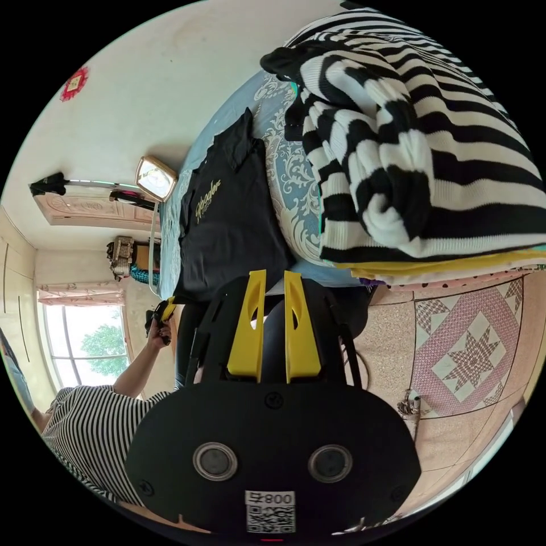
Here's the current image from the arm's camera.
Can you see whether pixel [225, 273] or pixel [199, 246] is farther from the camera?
pixel [199, 246]

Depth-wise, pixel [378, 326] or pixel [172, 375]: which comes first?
pixel [378, 326]

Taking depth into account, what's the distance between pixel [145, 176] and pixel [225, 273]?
1328 millimeters

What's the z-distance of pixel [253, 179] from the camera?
326 millimeters

